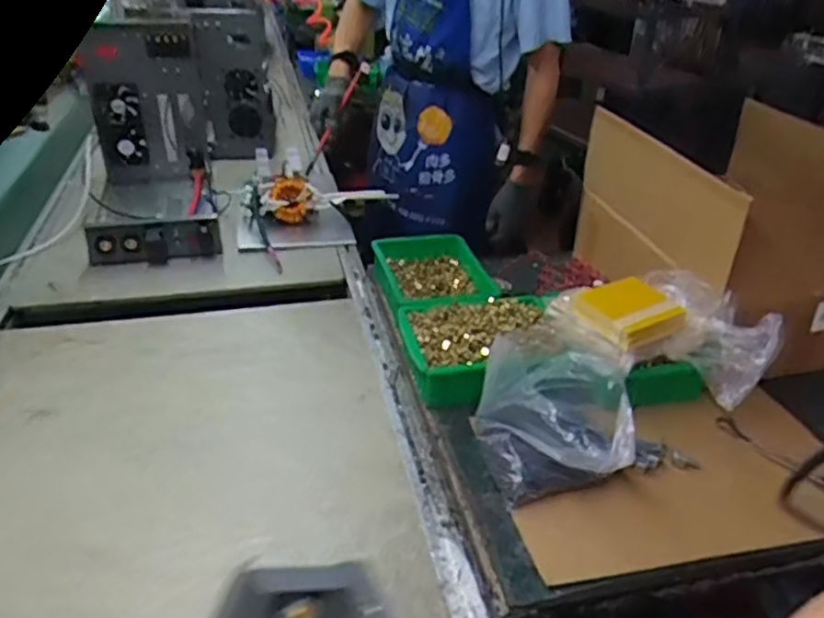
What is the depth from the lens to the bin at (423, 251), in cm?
119.6
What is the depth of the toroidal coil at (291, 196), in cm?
146.1
